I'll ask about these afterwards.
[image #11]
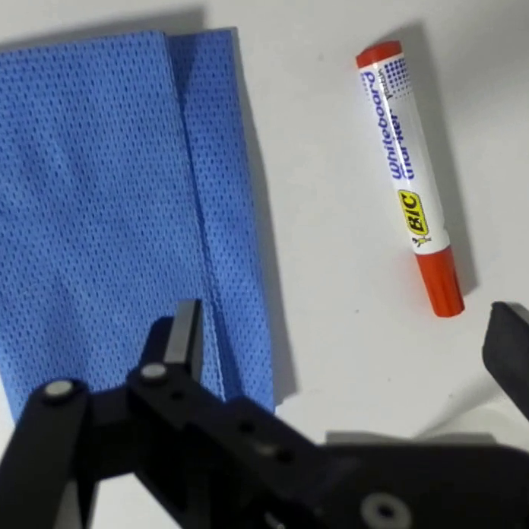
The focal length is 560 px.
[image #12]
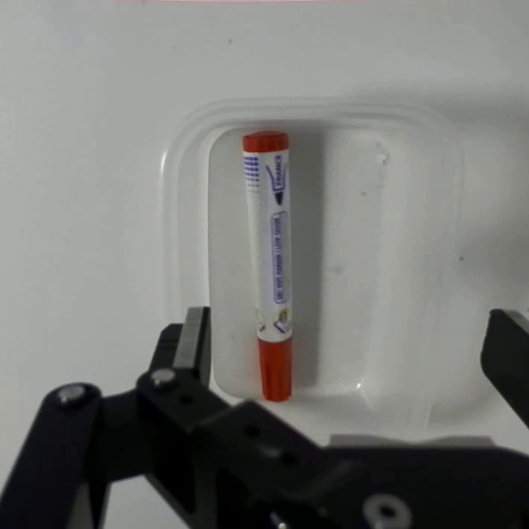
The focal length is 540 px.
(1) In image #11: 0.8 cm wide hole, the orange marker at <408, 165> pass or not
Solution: Nope.
